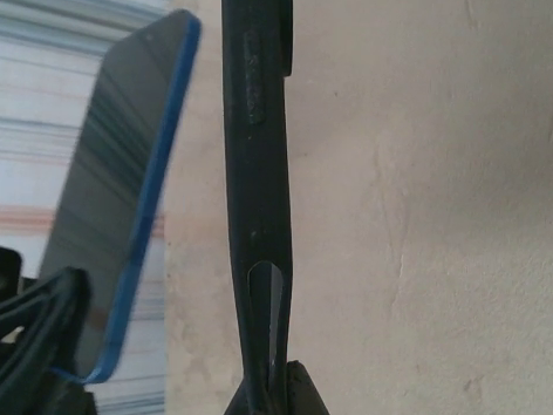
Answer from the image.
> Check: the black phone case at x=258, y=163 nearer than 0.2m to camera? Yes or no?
yes
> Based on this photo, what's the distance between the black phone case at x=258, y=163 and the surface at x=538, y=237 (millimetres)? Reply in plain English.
A string stretched from the black phone case at x=258, y=163 to the surface at x=538, y=237 would measure 124mm.
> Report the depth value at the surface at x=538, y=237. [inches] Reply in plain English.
From where the picture was taken, the surface at x=538, y=237 is about 6.2in away.
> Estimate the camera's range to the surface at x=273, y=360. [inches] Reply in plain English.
The surface at x=273, y=360 is at a depth of 2.9in.
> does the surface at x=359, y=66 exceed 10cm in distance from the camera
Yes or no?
yes
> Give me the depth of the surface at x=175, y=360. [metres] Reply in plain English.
Along the camera's viewing axis, the surface at x=175, y=360 is 0.486m out.
